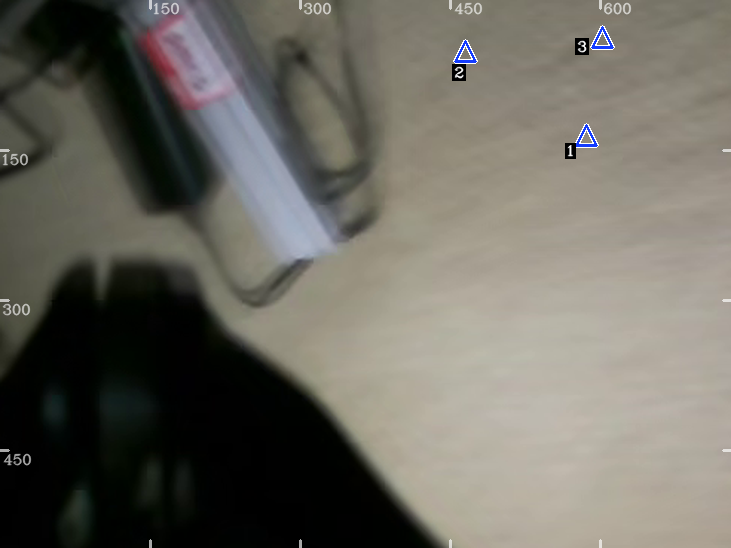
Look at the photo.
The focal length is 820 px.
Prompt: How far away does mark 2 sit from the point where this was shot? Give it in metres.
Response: approximately 0.66 m

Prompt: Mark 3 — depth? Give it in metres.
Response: approximately 0.65 m

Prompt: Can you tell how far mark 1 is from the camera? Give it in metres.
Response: approximately 0.68 m

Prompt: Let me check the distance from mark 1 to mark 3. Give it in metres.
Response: approximately 0.07 m

